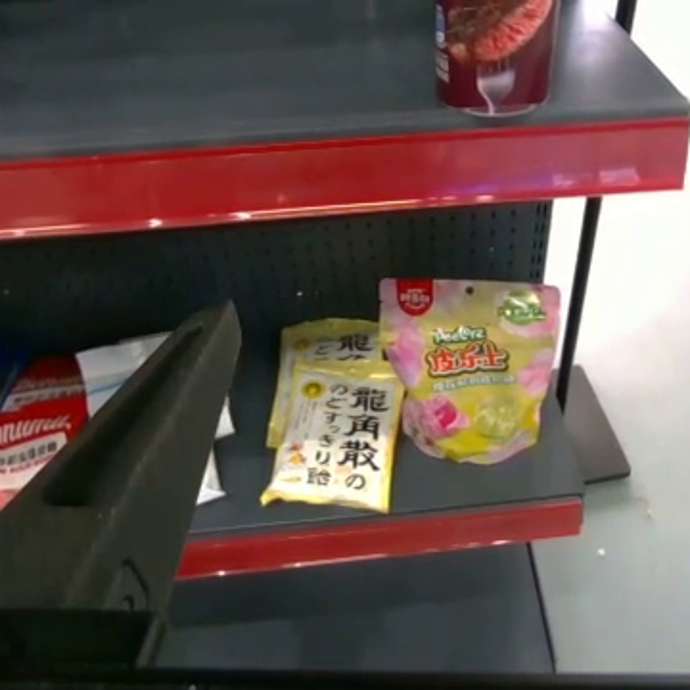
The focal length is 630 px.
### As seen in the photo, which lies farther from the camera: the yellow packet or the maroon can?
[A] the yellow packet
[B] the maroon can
[A] the yellow packet

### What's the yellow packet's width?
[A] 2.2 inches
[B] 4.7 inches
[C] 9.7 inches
[B] 4.7 inches

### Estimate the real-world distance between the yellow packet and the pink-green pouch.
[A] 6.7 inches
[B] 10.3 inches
[A] 6.7 inches

